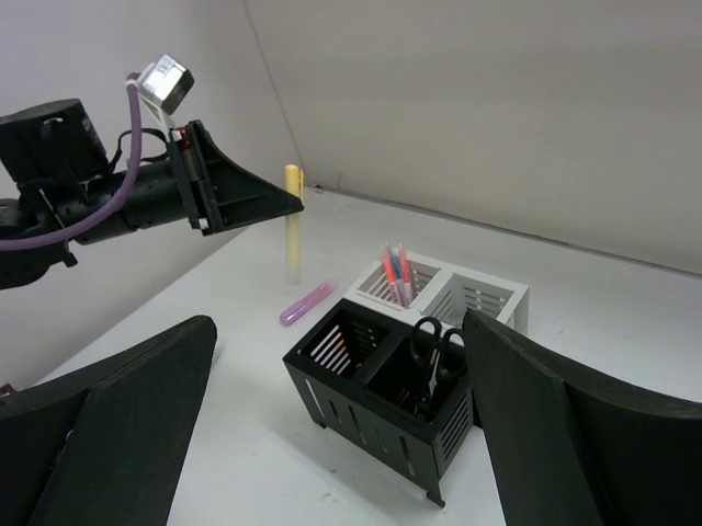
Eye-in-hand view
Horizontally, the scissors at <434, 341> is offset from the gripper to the right.
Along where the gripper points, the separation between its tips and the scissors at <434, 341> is 130 millimeters.
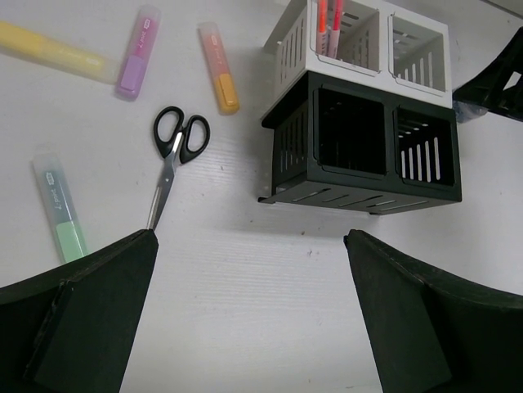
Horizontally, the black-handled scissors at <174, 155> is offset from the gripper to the left.
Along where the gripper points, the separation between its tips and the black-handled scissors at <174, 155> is 189 millimeters.
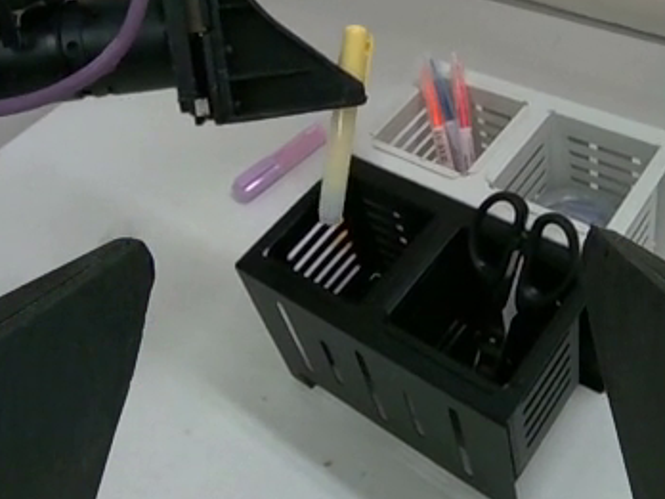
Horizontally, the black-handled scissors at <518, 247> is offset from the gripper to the right.
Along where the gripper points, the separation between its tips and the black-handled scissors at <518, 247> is 136 millimeters.
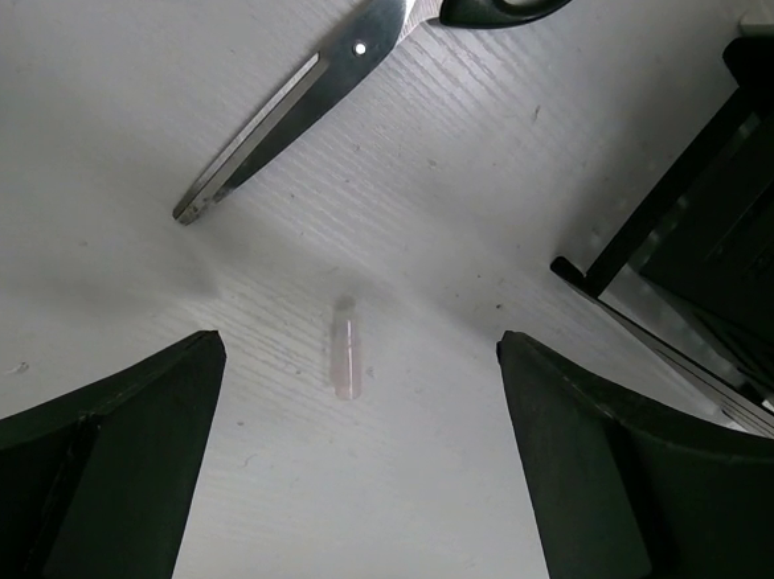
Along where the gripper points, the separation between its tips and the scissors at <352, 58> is 58 millimeters.
